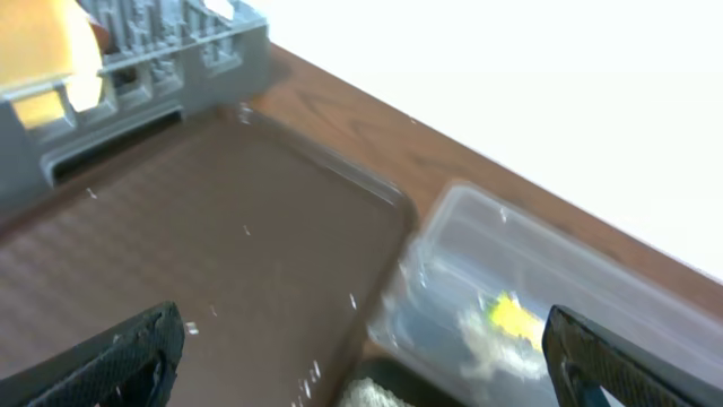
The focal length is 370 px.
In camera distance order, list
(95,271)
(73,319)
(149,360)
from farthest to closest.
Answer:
1. (95,271)
2. (73,319)
3. (149,360)

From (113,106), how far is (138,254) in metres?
0.147

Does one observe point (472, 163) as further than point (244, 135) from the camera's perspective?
Yes

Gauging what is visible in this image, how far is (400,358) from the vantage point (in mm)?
315

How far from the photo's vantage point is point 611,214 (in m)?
0.554

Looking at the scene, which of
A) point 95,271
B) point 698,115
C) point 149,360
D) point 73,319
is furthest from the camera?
point 698,115

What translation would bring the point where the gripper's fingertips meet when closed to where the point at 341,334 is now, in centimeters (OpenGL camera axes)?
(-1.4, -7.9, -22.2)

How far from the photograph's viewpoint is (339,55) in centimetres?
61.6

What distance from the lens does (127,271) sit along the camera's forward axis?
302 mm

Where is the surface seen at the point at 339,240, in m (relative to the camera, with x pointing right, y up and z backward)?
(-0.020, -0.040, -0.385)

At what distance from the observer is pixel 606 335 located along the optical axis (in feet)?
0.255

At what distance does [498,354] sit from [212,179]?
12.75 inches

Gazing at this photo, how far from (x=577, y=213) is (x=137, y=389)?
1.992 ft

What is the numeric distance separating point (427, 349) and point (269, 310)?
0.460ft

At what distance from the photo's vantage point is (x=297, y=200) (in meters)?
0.406

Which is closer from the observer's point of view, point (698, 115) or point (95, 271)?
point (95, 271)

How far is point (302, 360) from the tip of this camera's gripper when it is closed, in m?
0.224

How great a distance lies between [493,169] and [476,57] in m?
0.167

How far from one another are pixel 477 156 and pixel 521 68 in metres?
0.141

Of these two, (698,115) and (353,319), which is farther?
(698,115)

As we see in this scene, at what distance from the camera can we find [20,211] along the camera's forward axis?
1.001ft

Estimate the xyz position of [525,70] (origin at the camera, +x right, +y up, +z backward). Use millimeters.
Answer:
(231, 181, -503)

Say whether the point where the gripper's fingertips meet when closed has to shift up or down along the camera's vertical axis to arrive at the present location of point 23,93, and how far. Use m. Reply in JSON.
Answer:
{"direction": "up", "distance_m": 0.118}

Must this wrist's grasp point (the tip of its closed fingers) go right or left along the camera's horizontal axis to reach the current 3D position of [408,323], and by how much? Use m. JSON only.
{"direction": "right", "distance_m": 0.045}

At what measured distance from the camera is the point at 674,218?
1.703 ft

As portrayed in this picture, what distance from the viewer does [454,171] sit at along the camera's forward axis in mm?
536

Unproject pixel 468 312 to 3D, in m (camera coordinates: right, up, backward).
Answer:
(0.094, -0.094, -0.312)
